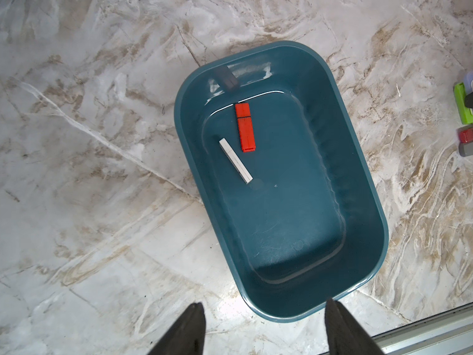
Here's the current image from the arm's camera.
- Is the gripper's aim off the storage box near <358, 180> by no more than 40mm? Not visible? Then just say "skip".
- no
